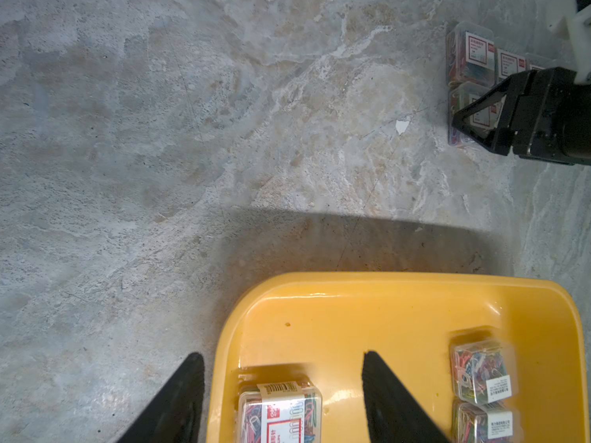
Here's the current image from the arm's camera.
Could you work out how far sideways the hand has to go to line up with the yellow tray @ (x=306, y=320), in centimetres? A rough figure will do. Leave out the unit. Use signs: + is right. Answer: 2
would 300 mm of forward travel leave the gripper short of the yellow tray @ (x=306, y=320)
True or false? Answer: false
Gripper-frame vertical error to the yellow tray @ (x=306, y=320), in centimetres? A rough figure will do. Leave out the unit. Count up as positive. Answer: -11
